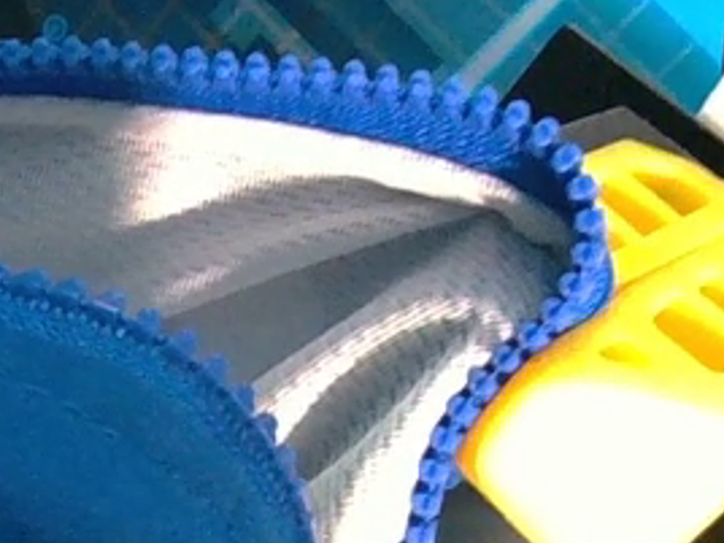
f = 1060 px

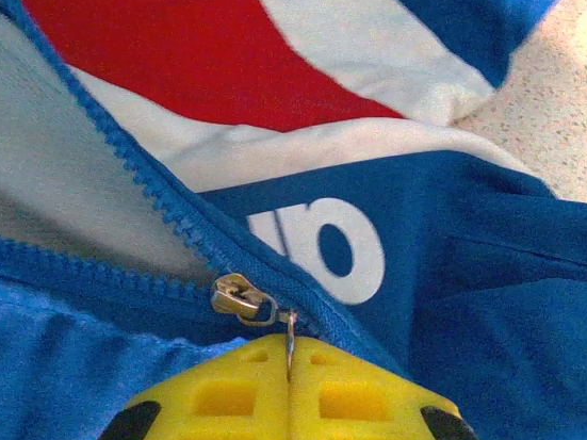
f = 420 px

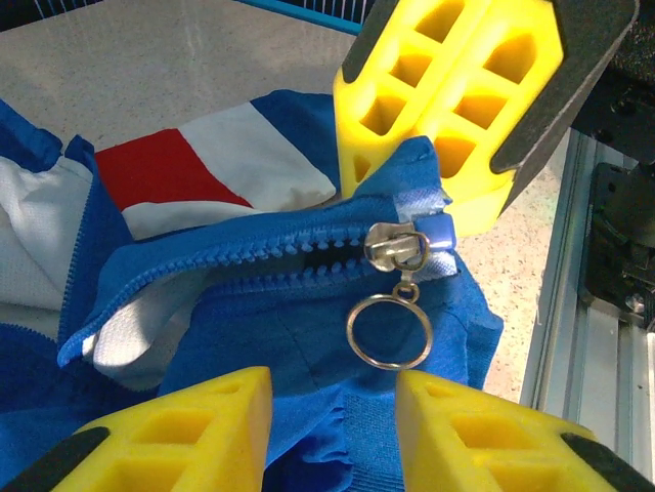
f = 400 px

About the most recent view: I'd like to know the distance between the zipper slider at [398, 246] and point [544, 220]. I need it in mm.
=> 325 millimetres
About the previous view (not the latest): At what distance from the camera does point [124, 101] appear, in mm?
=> 193 millimetres
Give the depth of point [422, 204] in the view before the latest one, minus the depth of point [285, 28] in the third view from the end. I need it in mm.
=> -508 millimetres
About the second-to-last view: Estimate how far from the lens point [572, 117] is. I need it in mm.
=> 259 millimetres
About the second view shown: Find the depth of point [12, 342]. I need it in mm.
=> 141 millimetres
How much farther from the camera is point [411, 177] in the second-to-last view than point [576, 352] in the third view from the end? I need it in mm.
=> 73 millimetres
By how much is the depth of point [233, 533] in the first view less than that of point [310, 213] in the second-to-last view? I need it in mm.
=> 94 millimetres
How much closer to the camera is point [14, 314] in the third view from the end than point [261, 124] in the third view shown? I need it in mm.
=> 306 millimetres
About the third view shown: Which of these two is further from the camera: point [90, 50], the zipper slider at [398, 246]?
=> Point [90, 50]
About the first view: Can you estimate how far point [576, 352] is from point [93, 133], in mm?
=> 57 millimetres
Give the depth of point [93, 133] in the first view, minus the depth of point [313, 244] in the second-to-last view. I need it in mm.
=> -60 millimetres
